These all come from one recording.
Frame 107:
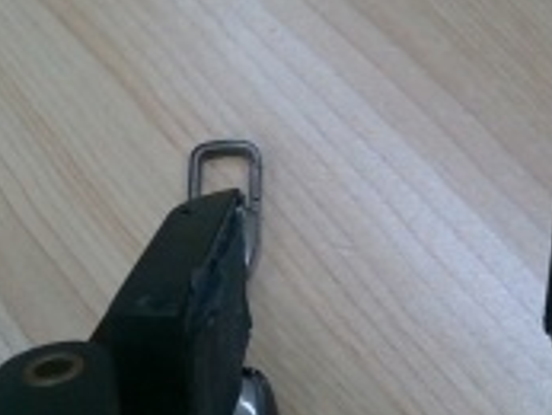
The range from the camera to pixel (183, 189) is 0.211 meters.
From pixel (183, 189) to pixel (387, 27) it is 0.083 meters.
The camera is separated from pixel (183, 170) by 0.213 meters.
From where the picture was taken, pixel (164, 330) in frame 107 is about 0.072 meters away.
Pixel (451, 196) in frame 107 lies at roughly 0.201 meters from the camera.
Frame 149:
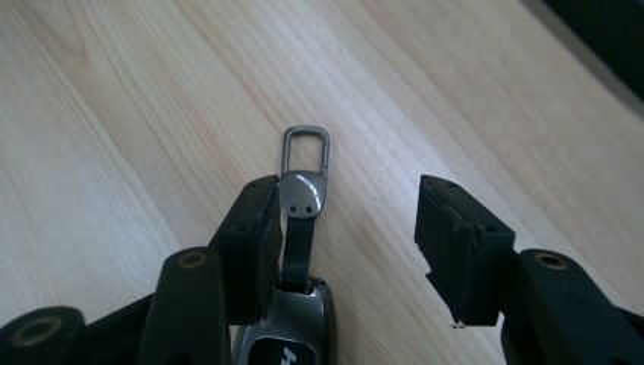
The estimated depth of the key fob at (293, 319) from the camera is 0.127 meters.
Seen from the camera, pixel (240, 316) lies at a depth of 0.075 meters.
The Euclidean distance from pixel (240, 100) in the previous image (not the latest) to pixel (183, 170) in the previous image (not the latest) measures 0.028 meters.
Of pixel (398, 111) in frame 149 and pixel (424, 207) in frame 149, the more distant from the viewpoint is pixel (398, 111) in frame 149.
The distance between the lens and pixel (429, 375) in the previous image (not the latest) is 0.186 meters.
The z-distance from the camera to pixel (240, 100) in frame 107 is 0.218 meters.
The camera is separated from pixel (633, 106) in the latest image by 0.155 meters.
